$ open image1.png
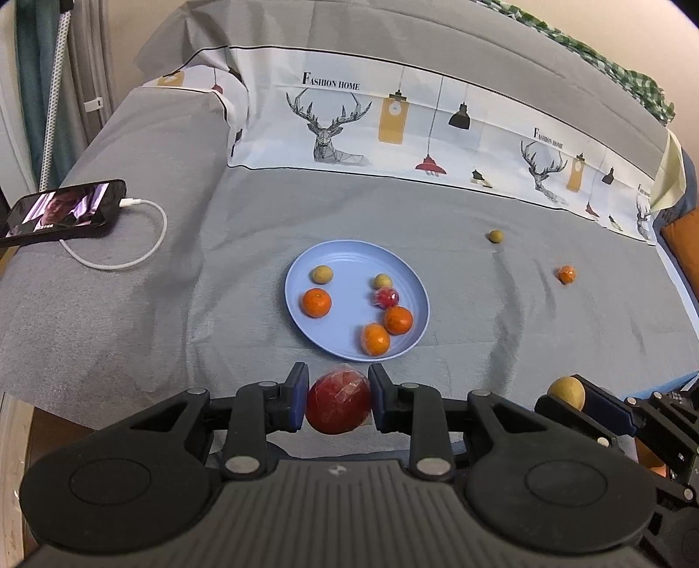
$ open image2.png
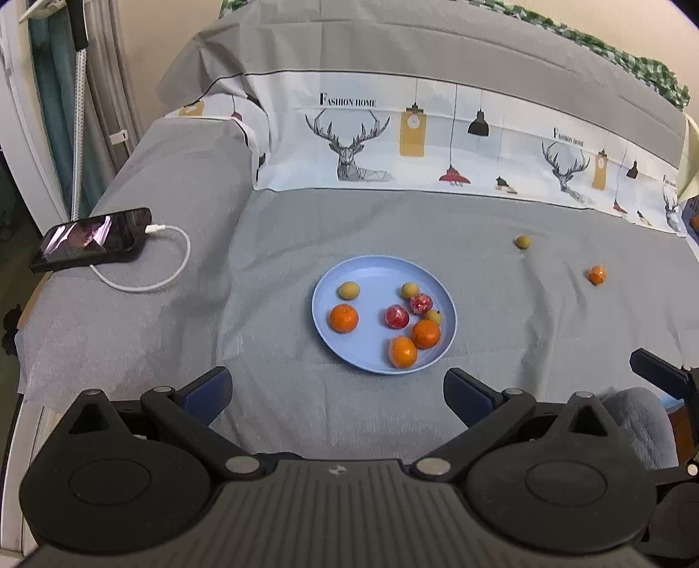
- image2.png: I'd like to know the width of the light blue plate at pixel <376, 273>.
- Approximately 7.9 inches.
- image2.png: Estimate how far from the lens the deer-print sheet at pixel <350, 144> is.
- Approximately 27.3 inches.
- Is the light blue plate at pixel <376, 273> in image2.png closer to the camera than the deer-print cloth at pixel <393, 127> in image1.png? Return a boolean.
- True
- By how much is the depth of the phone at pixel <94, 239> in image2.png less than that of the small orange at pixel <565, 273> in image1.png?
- 11.0 inches.
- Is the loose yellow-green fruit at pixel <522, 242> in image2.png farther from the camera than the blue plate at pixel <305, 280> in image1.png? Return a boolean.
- True
